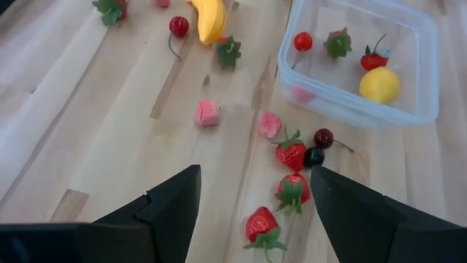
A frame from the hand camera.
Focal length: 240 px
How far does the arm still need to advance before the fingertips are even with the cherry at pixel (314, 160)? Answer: 13.1 centimetres
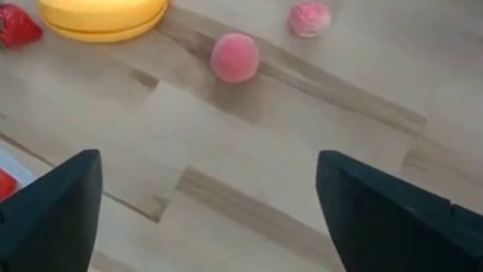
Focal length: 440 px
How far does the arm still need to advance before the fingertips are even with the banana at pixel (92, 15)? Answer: 19.4 centimetres
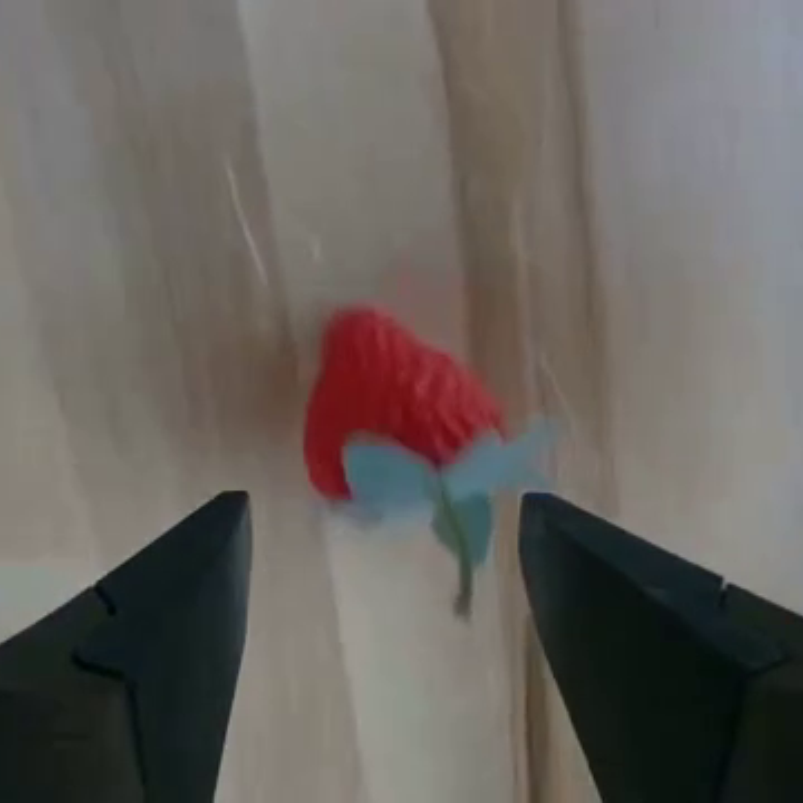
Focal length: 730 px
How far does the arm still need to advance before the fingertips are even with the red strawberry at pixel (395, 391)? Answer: 2.0 centimetres
